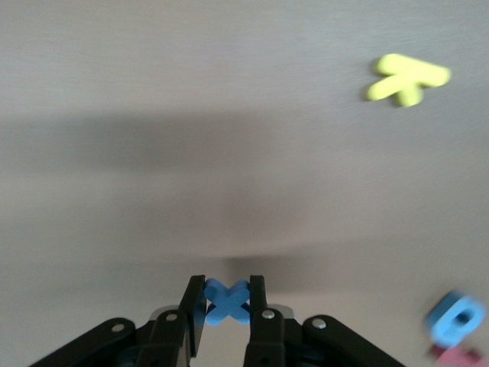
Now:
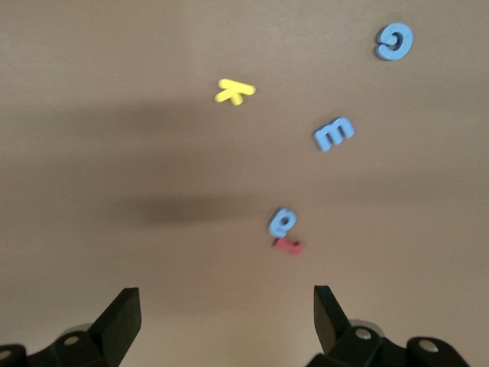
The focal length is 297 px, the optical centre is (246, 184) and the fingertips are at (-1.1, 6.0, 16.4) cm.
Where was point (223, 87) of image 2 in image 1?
[387, 71]
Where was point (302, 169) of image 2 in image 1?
out of view
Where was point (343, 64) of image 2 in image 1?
out of view
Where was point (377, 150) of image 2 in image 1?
out of view
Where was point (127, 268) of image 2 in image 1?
out of view
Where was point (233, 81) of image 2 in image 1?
[410, 59]
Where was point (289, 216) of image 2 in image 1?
[471, 310]
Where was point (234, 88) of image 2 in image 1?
[409, 72]
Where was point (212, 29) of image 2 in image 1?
out of view
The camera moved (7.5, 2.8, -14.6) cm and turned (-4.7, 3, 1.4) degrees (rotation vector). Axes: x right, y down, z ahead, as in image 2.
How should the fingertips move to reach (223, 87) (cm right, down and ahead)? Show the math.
Match in image 1: (387, 71)
Lens distortion: small
Without the rotation = (387, 71) rotated by (4.7, -3, -1.4) degrees = (370, 42)
Disparity in x = 370 - 223 = 147 px
Pixels from centre = 370 - 246 = 124 px
Depth = (focal length · move right - pixels from centre · move ahead) / disparity = (297 · 7.5 - 124 · (-14.6)) / 147 = (2227.5 - (-1810.4)) / 147 = 4037.9 / 147 = 27.5 cm
Right of the camera = (x - centre x) · depth / focal length = (223 - 246) · 27.5 / 297 = -2.1 cm
Down from the camera = (y - centre y) · depth / focal length = (87 - 184) · 27.5 / 297 = -9.0 cm
Offset = (right, down, depth) - fingertips = (-2.1, -9.0, 27.5) - (-1.1, 6.0, 16.4) = (-1.0, -15.0, 11.1) cm
Would the fingertips close on that exact spot? no
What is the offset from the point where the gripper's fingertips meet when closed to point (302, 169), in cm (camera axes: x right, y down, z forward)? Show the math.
Match in image 1: out of view, so can't triangulate
Estimated depth ≈ 32.2 cm
Right of the camera = (x - centre x) · depth / focal length = (302 - 246) · 32.2 / 297 = 6.1 cm
Down from the camera = (y - centre y) · depth / focal length = (169 - 184) · 32.2 / 297 = -1.6 cm
Offset = (right, down, depth) - fingertips = (6.1, -1.6, 32.2) - (-1.1, 6.0, 16.4) = (7.2, -7.6, 15.8) cm
Would the fingertips close on that exact spot? no
